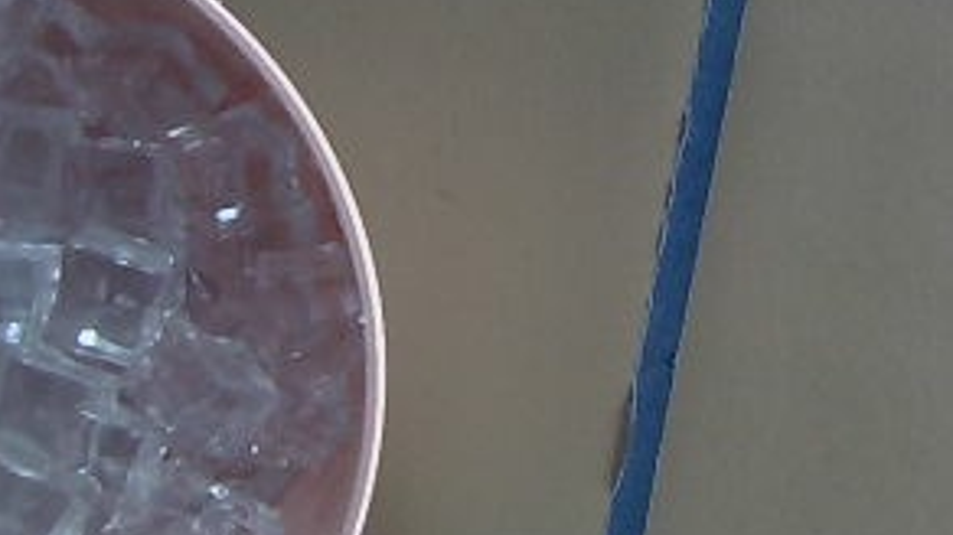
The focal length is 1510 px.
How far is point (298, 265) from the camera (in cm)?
34.6
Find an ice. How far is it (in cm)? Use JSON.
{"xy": [119, 288], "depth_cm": 33.9}
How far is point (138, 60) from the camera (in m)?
0.346
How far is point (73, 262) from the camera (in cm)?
33.6
